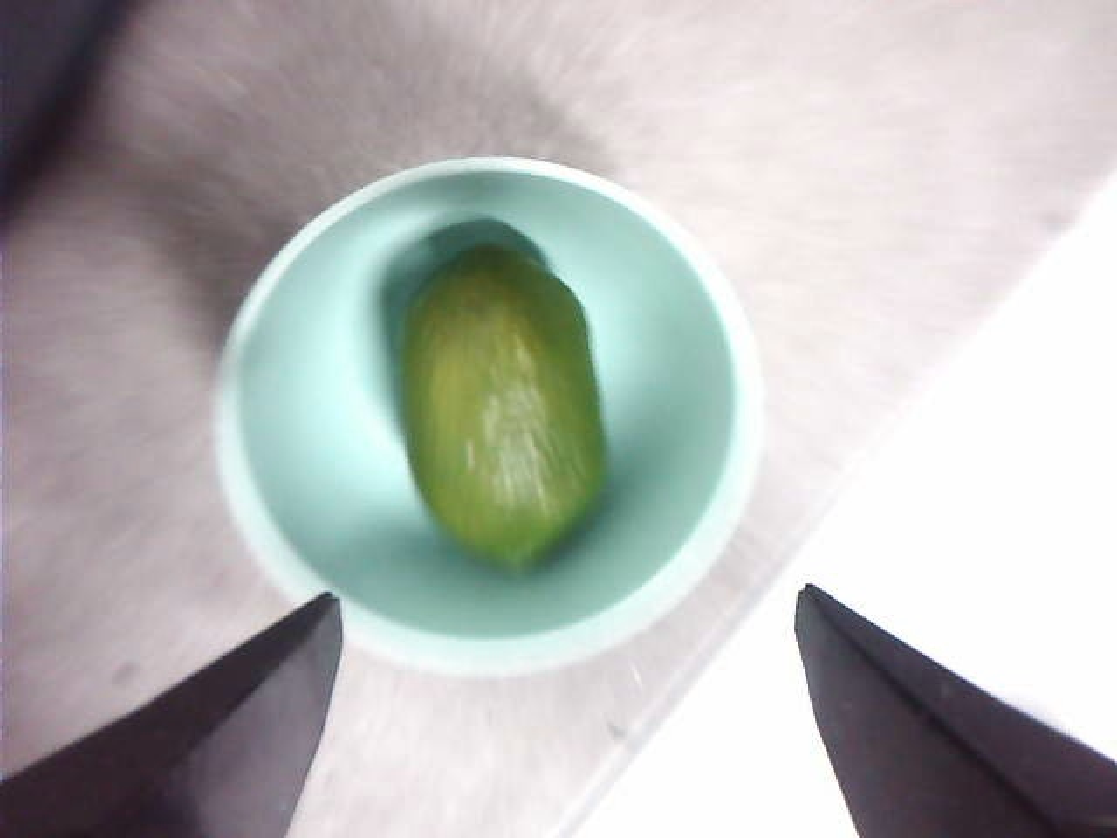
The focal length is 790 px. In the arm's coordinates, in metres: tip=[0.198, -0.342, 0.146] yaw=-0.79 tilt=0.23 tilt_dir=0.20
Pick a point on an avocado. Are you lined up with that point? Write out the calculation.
Avocado: pixel (503, 407)
Where the gripper would land: (538, 492)
Error right in the image ≈ -0.009 m
Error up in the image ≈ 0.023 m
Image right, in the arm's axes = (cos(yaw), sin(yaw)) = (cos(-0.79), sin(-0.79)) = (0.704, -0.710)
Image up, in the arm's axes = (-sin(yaw), cos(yaw)) = (0.710, 0.704)
Move = error right * image right + error up * image up = -0.009 * (0.704, -0.710) + 0.023 * (0.710, 0.704) = (0.010, 0.023) m
New position = tip + move = (0.198, -0.342) + (0.010, 0.023) = (0.208, -0.319) m
Distance to move = sqrt(0.010^2 + 0.023^2) = 0.025 m
Lined up (within 0.02 m)? 0.025 >= 0.02, so no
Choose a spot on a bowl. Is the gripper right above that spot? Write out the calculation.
Bowl: pixel (288, 439)
Where the gripper would land: (538, 492)
Error right in the image ≈ -0.060 m
Error up in the image ≈ 0.013 m
Image right, in the arm's axes = (cos(yaw), sin(yaw)) = (cos(-0.79), sin(-0.79)) = (0.704, -0.710)
Image up, in the arm's axes = (-sin(yaw), cos(yaw)) = (0.710, 0.704)
Move = error right * image right + error up * image up = -0.060 * (0.704, -0.710) + 0.013 * (0.710, 0.704) = (-0.033, 0.052) m
New position = tip + move = (0.198, -0.342) + (-0.033, 0.052) = (0.165, -0.290) m
Distance to move = sqrt((-0.033)^2 + 0.052^2) = 0.062 m
Lined up (within 0.02 m)? 0.062 >= 0.02, so no
